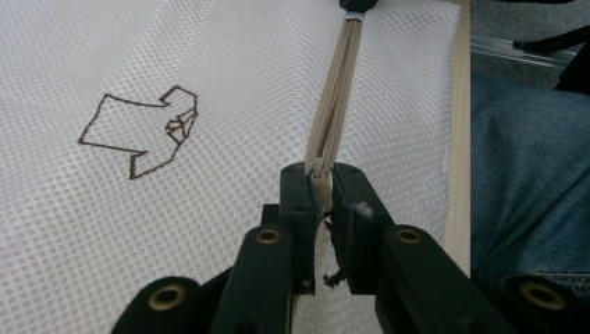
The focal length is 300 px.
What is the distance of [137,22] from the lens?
20.4 cm

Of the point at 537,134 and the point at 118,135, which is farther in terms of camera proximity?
the point at 537,134

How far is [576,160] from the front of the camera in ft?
0.69

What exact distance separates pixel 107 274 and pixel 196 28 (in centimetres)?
16.1

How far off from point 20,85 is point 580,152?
37.1 cm

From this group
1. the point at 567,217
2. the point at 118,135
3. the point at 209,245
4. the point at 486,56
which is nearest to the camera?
the point at 209,245

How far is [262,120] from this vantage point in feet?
0.55

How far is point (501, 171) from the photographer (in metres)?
0.22

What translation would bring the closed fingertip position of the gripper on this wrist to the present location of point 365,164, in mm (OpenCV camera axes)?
(26, -7, 43)

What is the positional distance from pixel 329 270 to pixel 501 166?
18.3 cm

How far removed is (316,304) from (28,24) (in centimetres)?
25.7

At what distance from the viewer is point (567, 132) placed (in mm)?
214

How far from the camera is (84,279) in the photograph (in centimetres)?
13.2

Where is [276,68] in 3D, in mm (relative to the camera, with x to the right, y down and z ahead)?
(-11, -61, 189)

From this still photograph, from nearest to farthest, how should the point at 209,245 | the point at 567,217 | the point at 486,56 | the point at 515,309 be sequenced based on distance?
the point at 515,309, the point at 209,245, the point at 567,217, the point at 486,56

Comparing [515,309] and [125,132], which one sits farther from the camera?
[125,132]

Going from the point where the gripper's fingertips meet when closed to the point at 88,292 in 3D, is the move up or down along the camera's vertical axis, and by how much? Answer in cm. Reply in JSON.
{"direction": "down", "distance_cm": 4.8}

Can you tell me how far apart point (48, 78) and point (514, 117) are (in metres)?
0.32

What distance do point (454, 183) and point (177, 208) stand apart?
14.3 centimetres

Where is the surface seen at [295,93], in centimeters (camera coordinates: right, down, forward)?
(0.1, -4.3, 17.9)

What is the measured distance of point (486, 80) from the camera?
0.25m

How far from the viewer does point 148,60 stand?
0.19m

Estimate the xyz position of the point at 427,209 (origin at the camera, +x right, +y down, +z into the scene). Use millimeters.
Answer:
(66, 21, 147)

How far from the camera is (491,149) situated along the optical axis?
226 millimetres

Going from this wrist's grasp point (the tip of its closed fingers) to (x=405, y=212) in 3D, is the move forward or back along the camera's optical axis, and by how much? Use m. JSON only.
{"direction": "forward", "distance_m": 0.033}

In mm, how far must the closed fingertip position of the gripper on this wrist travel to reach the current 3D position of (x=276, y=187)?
35

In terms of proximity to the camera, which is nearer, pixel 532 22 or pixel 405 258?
pixel 405 258
